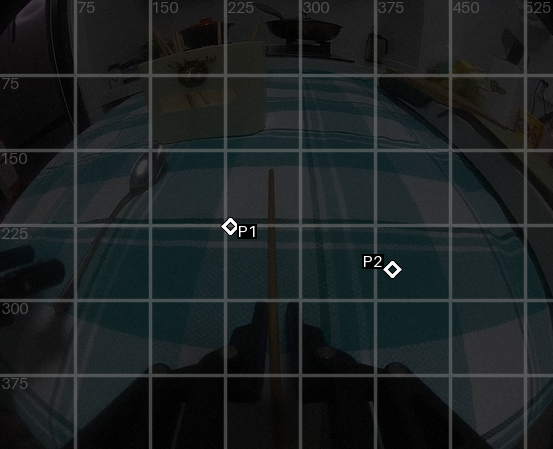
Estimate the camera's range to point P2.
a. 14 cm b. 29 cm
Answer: a.
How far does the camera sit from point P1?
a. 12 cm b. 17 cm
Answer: b.
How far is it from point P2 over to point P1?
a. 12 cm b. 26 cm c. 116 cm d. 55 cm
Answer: a.
